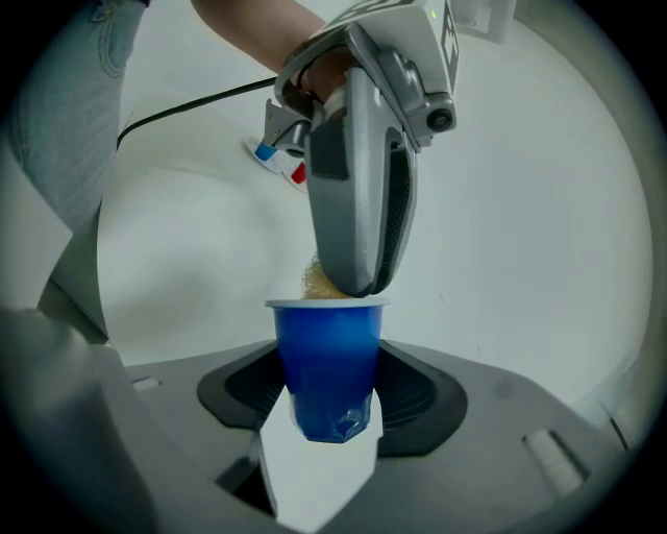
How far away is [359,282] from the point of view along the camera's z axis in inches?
2.68

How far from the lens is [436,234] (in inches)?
17.69

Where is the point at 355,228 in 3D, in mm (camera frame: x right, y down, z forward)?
(9, -14, 59)

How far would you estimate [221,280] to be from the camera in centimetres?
23.6

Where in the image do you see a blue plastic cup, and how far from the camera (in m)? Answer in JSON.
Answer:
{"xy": [325, 359], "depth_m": 0.064}

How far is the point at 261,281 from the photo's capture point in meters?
0.29

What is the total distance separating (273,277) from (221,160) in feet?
1.10

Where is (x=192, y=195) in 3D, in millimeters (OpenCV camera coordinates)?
(-273, -134, 232)

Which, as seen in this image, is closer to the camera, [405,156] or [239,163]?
[405,156]

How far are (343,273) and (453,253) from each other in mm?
532

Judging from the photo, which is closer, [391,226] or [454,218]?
[391,226]

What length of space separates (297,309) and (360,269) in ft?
0.10

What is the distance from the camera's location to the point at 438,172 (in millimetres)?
409

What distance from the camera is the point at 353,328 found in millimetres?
67

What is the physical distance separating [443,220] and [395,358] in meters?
0.53

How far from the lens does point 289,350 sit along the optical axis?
0.07m

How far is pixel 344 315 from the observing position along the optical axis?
0.07 m

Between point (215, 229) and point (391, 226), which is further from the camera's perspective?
point (215, 229)
